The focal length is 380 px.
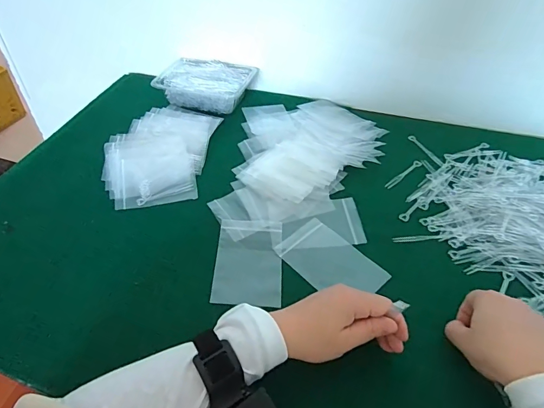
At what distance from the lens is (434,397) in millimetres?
368

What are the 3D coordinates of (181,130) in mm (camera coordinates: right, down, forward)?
(-153, -123, 617)

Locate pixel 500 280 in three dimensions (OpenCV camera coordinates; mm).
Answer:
(261, 87, 471)

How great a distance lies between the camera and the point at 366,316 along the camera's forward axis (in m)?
0.368

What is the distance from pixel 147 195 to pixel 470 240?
1.433 feet

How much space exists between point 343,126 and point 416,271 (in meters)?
0.286

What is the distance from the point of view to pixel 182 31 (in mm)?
996

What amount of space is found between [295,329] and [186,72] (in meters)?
0.532

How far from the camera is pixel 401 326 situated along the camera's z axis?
1.228ft

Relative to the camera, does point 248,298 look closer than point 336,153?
Yes

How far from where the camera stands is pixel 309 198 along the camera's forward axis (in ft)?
1.799

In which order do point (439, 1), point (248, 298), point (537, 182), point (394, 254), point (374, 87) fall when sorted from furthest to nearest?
1. point (374, 87)
2. point (439, 1)
3. point (537, 182)
4. point (394, 254)
5. point (248, 298)

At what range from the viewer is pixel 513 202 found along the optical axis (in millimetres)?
534

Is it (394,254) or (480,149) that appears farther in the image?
(480,149)

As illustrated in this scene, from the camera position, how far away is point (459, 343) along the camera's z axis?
0.383m

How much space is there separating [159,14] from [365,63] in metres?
0.545

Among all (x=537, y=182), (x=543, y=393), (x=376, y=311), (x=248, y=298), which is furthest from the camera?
(x=537, y=182)

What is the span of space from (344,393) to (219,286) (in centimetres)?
17.1

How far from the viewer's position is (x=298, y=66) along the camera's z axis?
997 millimetres

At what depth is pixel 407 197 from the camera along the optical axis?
1.847 feet

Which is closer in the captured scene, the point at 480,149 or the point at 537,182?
the point at 537,182

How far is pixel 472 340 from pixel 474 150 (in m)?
0.367

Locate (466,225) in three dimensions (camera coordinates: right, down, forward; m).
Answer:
(0.250, 0.026, 0.521)
